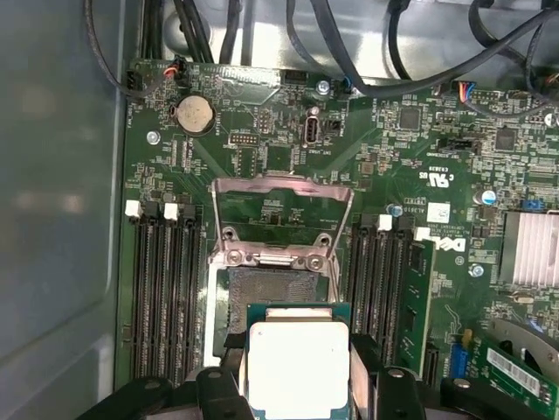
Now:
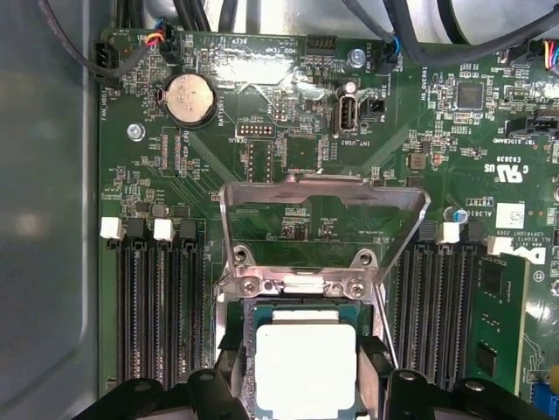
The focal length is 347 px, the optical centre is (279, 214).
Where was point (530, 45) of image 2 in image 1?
[452, 84]
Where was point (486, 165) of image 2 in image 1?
[421, 173]
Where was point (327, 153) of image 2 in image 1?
[297, 159]
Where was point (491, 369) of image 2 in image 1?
[411, 326]
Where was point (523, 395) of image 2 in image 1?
[444, 353]
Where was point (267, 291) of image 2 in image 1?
[248, 262]
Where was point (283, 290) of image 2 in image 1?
[260, 261]
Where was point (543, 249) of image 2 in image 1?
[463, 240]
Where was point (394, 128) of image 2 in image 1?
[350, 141]
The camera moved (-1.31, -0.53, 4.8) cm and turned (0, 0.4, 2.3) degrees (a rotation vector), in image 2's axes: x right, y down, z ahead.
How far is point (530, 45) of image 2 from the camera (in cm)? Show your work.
Match in image 1: (452, 84)
Lens distortion: small
Corrected for the turn = (452, 84) rotated by (0, -0.4, -2.3) degrees = (444, 78)
Shift in x = 444 - 530 = -86 px
Pixels from centre = 444 - 279 = 165 px
Depth = (focal length · move right - pixels from centre · move ahead) / shift = (347 · (-1.31) - 165 · 4.8) / (-86) = (-454.57 - 792) / (-86) = -1246.57 / (-86) = 14.5 cm
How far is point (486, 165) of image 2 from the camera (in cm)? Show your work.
Match in image 1: (421, 173)
Lens distortion: small
Corrected for the turn = (421, 173) rotated by (0, -0.4, -2.3) degrees = (416, 168)
Shift in x = 416 - 486 = -70 px
Pixels from centre = 416 - 279 = 137 px
Depth = (focal length · move right - pixels from centre · move ahead) / shift = (347 · (-1.31) - 137 · 4.8) / (-70) = (-454.57 - 657.6) / (-70) = -1112.17 / (-70) = 15.9 cm
